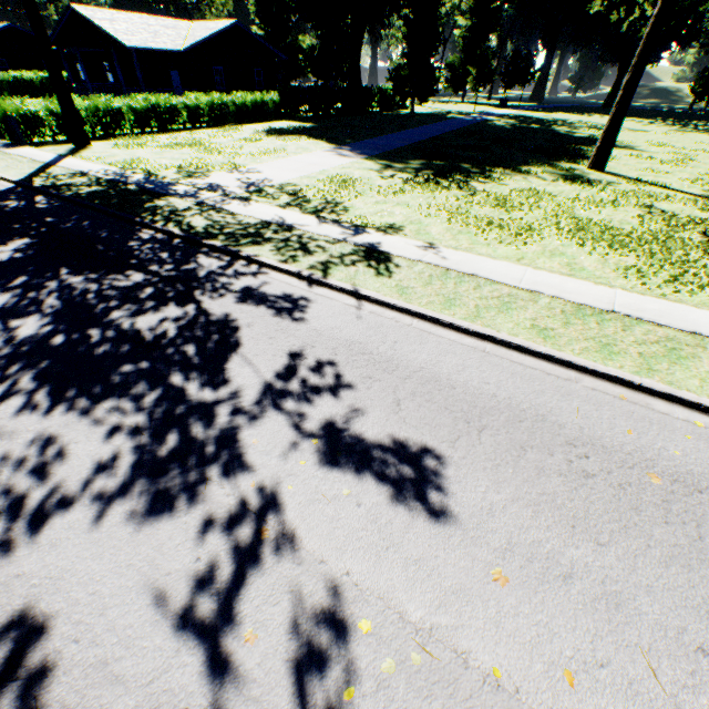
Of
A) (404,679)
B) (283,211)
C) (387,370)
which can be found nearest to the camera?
(404,679)

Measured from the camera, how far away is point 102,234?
9328 mm

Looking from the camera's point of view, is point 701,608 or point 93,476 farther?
point 93,476

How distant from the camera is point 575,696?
259cm

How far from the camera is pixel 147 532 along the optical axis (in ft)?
11.2

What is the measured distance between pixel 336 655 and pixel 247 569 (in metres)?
1.01

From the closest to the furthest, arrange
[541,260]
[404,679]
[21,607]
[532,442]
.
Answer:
[404,679] → [21,607] → [532,442] → [541,260]

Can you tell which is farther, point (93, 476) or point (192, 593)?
point (93, 476)

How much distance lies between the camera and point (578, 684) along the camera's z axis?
2646 millimetres

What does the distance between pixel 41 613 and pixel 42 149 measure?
77.7 feet

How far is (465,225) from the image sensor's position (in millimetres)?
10680

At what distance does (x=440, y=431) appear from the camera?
4492 millimetres

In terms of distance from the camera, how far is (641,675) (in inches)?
106

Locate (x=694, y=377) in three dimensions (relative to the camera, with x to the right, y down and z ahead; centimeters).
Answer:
(510, 34, 533)

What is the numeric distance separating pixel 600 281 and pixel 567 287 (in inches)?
36.2

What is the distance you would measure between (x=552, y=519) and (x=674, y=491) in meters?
1.56

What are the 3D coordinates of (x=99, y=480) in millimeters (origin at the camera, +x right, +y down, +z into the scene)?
(-2752, 1355, 3820)

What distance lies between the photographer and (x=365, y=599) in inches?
119

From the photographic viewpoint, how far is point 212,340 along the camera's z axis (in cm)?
584

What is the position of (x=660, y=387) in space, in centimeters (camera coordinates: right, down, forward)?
(443, 47, 513)

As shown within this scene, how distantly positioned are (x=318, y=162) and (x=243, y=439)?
16.9 m

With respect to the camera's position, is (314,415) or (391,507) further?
(314,415)

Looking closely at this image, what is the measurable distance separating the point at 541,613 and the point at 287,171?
17.0 meters
